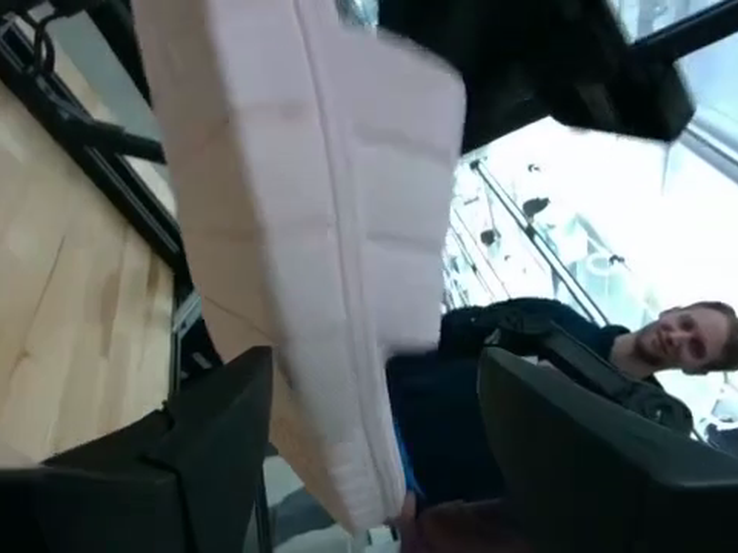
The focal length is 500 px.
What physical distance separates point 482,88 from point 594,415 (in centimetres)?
12.7

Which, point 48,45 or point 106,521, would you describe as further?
point 48,45

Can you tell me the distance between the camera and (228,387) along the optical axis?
0.08 m

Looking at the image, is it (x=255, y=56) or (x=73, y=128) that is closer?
(x=255, y=56)

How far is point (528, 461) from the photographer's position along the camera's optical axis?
0.09 meters

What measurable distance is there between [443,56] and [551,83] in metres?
0.04

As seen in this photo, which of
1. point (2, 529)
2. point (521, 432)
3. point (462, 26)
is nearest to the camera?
point (2, 529)

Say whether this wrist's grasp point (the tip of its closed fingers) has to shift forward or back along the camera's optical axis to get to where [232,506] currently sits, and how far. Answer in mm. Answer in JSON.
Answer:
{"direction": "back", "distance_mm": 33}

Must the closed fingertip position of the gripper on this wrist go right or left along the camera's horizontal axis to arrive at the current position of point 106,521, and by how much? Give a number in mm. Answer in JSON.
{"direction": "left", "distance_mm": 24}

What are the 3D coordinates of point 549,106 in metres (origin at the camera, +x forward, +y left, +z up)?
(0.186, -0.065, 0.062)

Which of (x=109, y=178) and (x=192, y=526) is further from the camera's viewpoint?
(x=109, y=178)

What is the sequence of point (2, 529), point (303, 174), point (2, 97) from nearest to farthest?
point (2, 529) < point (303, 174) < point (2, 97)

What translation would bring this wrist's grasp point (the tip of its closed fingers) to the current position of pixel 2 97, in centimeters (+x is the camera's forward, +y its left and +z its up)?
(36.8, 37.6, 20.3)

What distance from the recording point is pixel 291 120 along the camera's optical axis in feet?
0.37

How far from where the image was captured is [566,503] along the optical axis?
0.07 metres

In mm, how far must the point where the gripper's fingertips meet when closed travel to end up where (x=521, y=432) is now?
34

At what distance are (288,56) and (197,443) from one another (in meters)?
0.09

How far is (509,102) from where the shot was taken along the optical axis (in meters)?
0.18

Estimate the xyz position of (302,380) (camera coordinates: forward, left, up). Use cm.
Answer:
(12.5, 1.7, -2.6)

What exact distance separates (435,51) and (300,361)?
0.350ft

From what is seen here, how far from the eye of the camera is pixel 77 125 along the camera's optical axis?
527 millimetres

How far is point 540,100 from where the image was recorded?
18.4cm

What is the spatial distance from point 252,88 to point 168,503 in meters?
0.09

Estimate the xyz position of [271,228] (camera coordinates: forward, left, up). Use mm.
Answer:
(115, 23, 11)

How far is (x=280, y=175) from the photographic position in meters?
0.11

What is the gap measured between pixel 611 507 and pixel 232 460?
0.174 feet

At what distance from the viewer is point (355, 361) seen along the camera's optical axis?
12.8 centimetres
